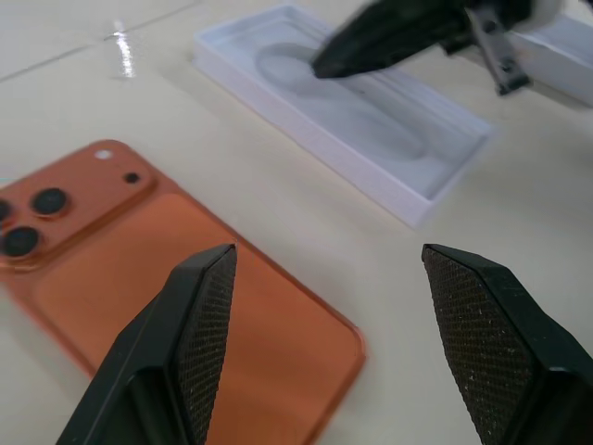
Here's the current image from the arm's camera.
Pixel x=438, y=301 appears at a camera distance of 95 mm.
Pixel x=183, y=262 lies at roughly 84 mm from the camera.
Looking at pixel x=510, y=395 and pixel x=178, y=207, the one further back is pixel x=178, y=207.
